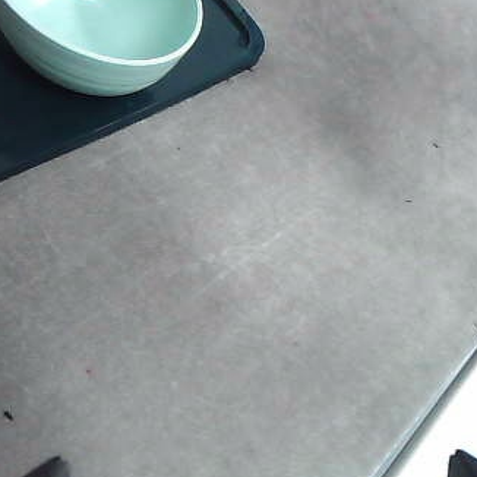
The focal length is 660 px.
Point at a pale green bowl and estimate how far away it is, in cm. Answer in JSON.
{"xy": [101, 27], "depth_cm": 42.4}
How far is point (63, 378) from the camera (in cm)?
32.6
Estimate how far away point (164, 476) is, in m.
0.328
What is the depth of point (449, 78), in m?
0.587
